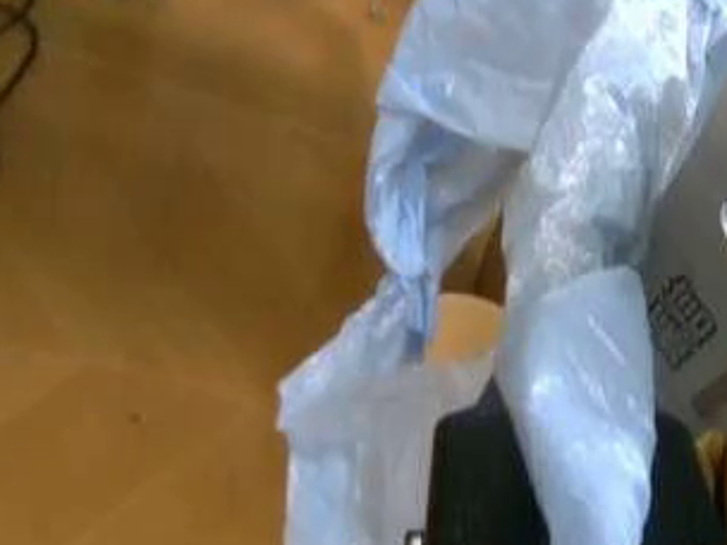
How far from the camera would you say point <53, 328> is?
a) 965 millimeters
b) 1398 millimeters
a
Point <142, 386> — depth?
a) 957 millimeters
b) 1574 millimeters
a
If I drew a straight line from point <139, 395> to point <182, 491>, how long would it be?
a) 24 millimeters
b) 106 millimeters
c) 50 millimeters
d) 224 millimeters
b
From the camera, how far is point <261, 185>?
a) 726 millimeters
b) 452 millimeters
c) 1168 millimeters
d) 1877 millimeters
c
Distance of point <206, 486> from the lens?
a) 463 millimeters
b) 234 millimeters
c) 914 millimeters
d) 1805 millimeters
c
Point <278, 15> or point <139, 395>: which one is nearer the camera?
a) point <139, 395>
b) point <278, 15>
a
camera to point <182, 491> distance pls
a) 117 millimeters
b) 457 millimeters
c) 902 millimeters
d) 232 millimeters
c
